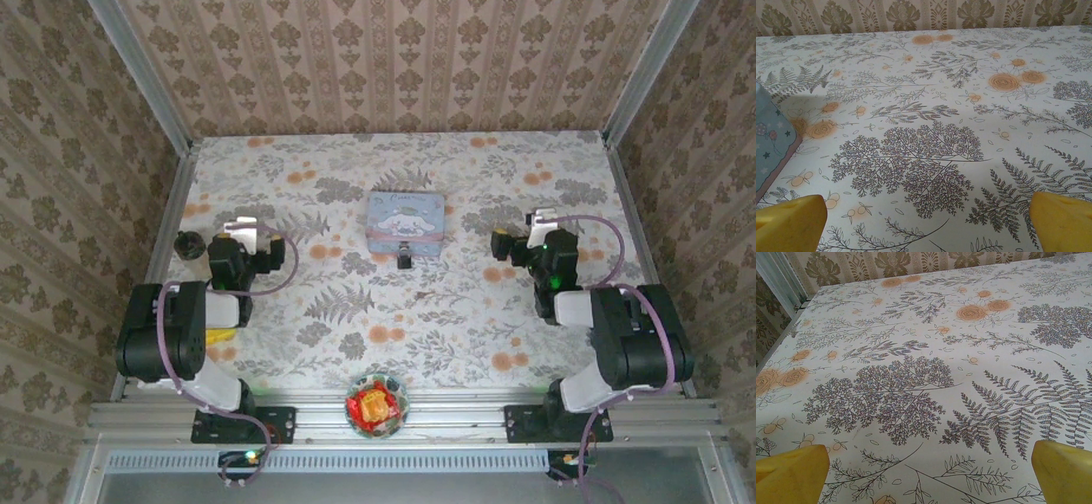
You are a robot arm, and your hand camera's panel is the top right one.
(1) Is the pale blue tin located at 772,139 less than 7.7 centimetres from where the fingers end?
Solution: No
